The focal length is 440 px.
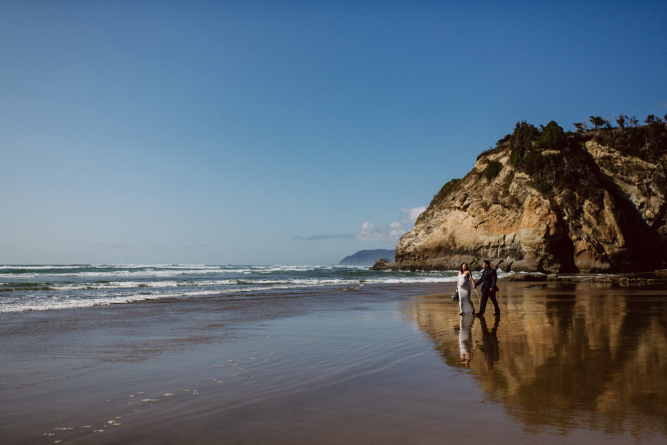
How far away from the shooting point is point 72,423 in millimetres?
3955

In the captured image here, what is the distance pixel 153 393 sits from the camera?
484 centimetres

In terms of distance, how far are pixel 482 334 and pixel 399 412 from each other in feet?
17.4

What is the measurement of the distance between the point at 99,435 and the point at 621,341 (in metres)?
7.78

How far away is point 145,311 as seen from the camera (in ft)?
45.0

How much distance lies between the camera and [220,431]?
3705 millimetres

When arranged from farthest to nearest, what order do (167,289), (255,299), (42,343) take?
(167,289) > (255,299) > (42,343)

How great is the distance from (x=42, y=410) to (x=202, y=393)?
1525 mm

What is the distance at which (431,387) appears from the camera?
4.93 metres

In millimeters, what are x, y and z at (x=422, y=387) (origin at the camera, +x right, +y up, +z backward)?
(1002, -1865, -4945)

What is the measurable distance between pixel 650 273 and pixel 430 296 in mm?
26516

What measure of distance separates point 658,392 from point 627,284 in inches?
909

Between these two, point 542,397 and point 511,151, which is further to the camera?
point 511,151

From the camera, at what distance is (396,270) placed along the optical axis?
56.8 metres

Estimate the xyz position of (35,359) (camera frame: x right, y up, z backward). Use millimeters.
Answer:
(-4646, -2133, -6840)

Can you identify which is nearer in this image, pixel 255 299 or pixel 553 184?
pixel 255 299

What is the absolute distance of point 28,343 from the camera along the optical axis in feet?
26.9

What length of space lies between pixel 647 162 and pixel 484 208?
18441mm

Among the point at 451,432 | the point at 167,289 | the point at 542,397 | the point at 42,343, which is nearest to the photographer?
the point at 451,432

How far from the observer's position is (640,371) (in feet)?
17.6

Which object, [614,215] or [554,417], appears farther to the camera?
[614,215]

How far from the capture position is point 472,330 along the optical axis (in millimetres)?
9422

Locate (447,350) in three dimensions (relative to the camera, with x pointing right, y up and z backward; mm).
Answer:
(1882, -2102, -7223)
